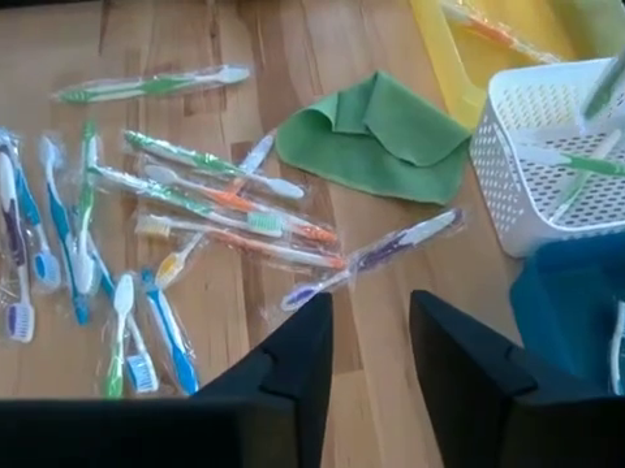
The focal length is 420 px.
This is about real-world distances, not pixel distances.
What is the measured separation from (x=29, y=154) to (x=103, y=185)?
3.42 inches

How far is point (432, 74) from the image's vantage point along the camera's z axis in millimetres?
443

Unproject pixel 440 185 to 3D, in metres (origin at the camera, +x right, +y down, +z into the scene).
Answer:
(0.120, -0.046, 0.389)

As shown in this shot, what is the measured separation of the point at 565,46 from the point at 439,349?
50.5 centimetres

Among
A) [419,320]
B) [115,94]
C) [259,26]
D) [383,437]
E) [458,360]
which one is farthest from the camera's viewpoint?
[259,26]

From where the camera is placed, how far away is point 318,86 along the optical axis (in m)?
0.439

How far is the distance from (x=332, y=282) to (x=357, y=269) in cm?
2.4

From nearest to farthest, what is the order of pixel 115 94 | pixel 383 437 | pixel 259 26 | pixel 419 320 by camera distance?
pixel 419 320
pixel 383 437
pixel 115 94
pixel 259 26

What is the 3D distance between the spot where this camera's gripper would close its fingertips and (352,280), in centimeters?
25.0

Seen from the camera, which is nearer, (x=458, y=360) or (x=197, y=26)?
(x=458, y=360)

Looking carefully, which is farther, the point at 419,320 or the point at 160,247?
the point at 160,247

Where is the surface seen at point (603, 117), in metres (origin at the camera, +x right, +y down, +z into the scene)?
(0.291, -0.117, 0.403)

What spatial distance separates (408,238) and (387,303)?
0.060 meters

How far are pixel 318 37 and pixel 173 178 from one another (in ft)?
0.746

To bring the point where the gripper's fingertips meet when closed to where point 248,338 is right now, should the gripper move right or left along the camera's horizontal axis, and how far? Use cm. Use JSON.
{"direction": "left", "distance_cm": 6.8}

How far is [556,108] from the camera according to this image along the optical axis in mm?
385

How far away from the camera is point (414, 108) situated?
1.343 ft

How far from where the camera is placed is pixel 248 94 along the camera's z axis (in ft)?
1.430

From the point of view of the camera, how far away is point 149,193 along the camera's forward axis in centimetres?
37.8

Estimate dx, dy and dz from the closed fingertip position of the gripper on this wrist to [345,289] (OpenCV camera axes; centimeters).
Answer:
(1.1, 2.8, 24.6)

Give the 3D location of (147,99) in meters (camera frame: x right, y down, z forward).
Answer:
(-0.165, -0.136, 0.434)

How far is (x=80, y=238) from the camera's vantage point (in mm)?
362

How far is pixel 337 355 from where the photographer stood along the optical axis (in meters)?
0.333

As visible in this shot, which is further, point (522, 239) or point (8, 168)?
point (8, 168)

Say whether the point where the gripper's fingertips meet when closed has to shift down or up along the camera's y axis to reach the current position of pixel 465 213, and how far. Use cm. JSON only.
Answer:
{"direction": "up", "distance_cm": 3.7}

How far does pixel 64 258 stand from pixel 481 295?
35.0 cm

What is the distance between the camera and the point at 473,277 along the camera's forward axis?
1.166ft
